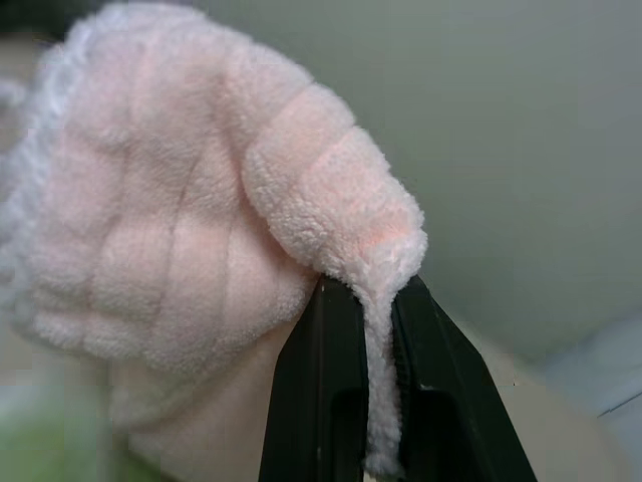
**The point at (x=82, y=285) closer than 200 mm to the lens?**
Yes.

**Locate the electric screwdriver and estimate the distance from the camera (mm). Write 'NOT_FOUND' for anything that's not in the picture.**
NOT_FOUND

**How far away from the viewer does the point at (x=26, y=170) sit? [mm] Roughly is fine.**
Looks like 80 mm.

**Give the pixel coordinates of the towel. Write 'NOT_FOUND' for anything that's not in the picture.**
(x=201, y=222)

